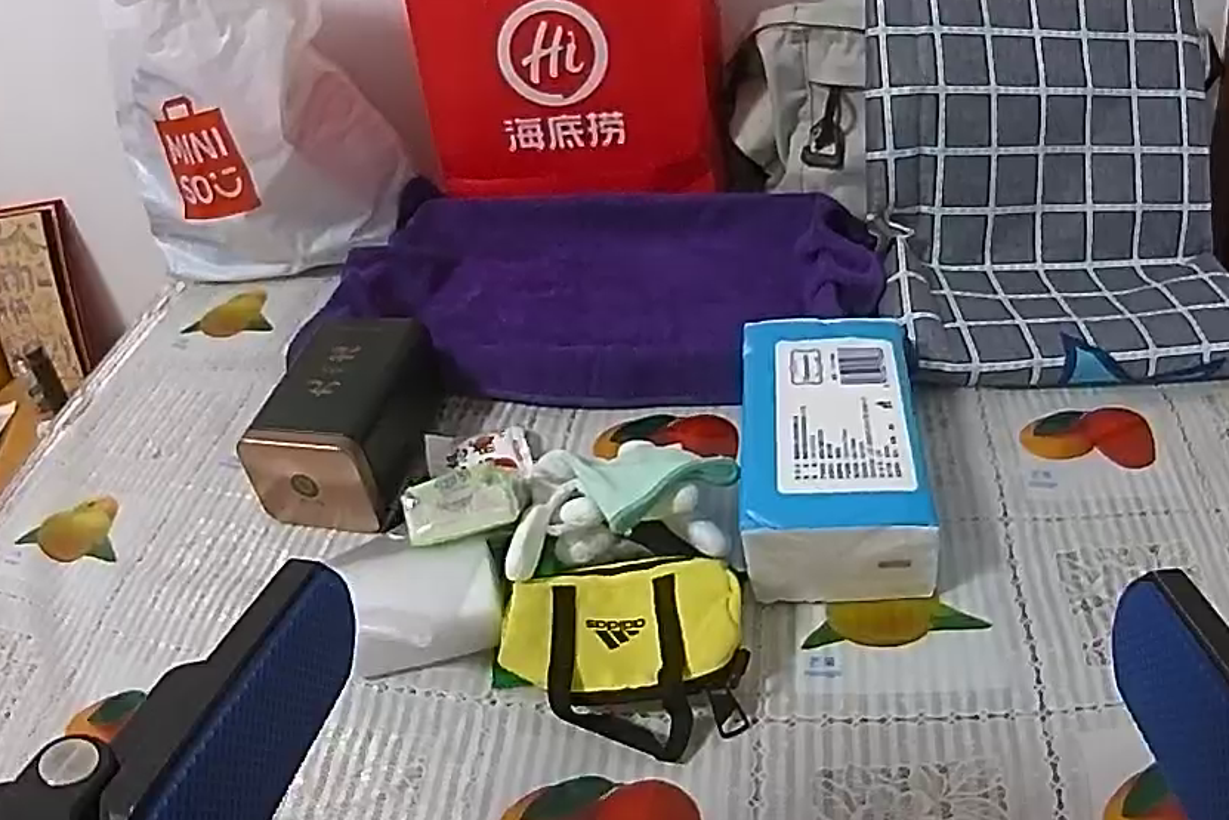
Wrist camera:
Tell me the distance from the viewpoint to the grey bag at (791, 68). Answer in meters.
The grey bag at (791, 68) lies at roughly 0.675 m from the camera.

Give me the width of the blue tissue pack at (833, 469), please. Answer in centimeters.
Edge to edge, the blue tissue pack at (833, 469) spans 8.7 cm.

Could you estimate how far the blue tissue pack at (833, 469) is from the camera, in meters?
The range from the camera to the blue tissue pack at (833, 469) is 0.415 m.

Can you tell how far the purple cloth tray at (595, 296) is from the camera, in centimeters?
In camera coordinates, the purple cloth tray at (595, 296) has a depth of 64.8 cm.

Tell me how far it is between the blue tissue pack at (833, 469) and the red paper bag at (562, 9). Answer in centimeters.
The straight-line distance between the blue tissue pack at (833, 469) and the red paper bag at (562, 9) is 40.6 cm.

